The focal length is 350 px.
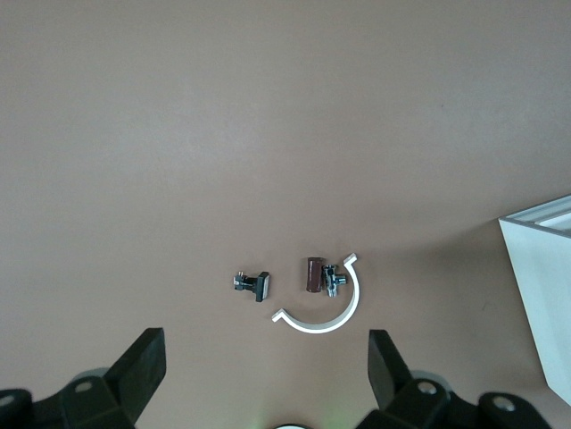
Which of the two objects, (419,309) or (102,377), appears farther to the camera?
(419,309)

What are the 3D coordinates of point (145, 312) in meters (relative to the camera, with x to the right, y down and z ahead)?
(-0.288, 0.190, 0.696)

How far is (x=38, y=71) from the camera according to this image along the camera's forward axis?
633 mm

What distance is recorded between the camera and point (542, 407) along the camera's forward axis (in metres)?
0.681

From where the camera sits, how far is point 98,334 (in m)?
0.708

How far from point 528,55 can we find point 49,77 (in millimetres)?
856

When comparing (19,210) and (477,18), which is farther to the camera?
(19,210)

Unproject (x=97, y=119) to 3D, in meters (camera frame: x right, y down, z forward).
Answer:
(-0.357, -0.185, 0.642)

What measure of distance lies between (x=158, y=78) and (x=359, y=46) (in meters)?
0.365

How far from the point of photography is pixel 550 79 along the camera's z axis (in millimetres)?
594

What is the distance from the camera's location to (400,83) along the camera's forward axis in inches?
23.91

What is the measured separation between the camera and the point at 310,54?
60.7 centimetres

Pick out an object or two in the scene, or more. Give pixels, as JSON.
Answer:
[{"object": "white C-shaped ring", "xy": [332, 325]}]

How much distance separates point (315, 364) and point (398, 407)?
2.109ft

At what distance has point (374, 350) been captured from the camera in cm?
14.6

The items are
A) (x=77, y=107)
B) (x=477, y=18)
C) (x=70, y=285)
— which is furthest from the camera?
(x=70, y=285)

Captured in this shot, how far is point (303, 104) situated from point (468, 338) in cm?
54.8

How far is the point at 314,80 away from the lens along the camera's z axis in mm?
613
